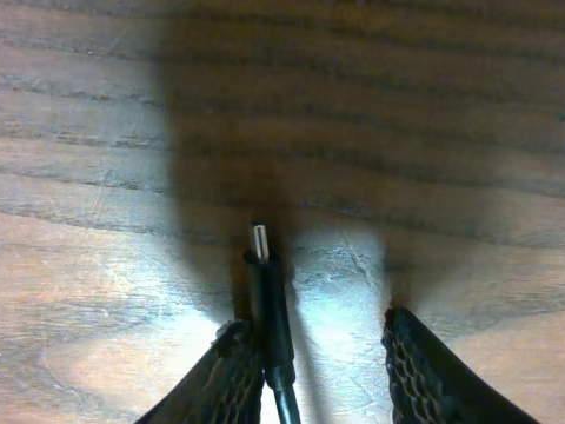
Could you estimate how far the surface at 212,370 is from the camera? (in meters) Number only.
0.073
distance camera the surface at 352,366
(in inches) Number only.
4.0
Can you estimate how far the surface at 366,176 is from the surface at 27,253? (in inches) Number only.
3.0
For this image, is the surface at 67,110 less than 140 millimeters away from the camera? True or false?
true
